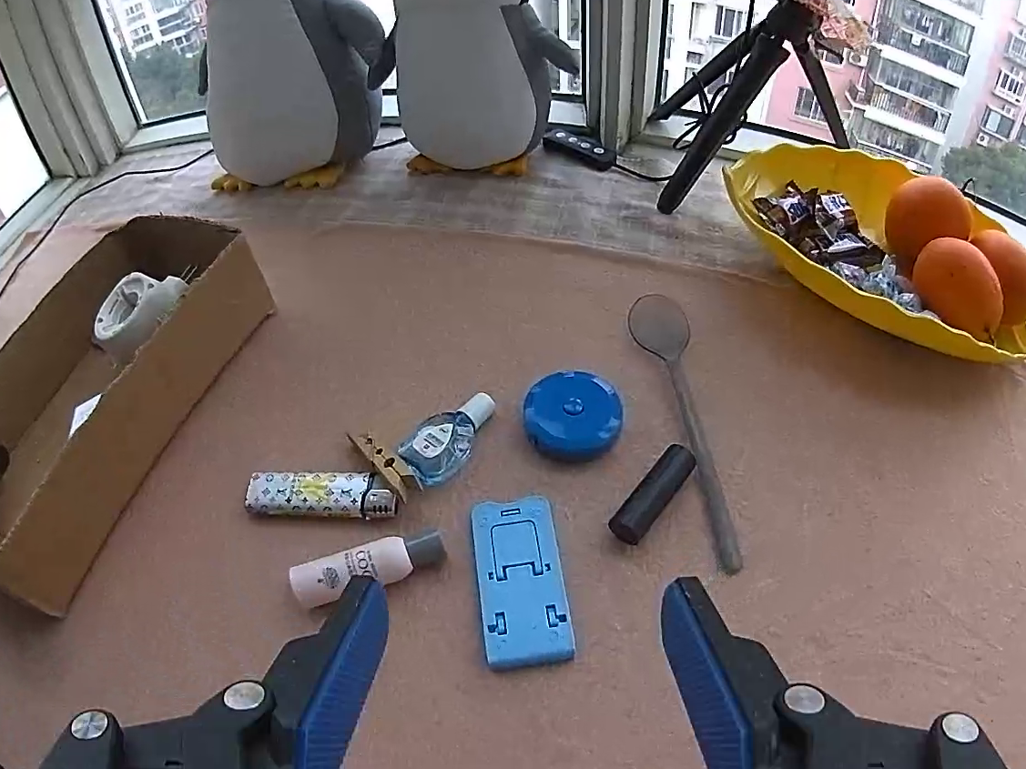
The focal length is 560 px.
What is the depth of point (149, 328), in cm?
29.1
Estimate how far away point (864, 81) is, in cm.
36.9
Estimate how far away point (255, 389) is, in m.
0.315
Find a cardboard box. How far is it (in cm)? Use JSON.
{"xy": [46, 518], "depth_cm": 21.2}
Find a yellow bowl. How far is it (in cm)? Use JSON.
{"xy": [830, 168], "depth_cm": 37.4}
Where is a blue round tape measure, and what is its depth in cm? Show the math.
Pixel: (573, 415)
Endpoints: (523, 415), (623, 415)
Apparent size = 623 − 523 = 100 px
True size ≈ 5.0 cm
Distance from the camera = focal length × true size / apparent size = 560 × 5.0 / 100 = 28.0 cm
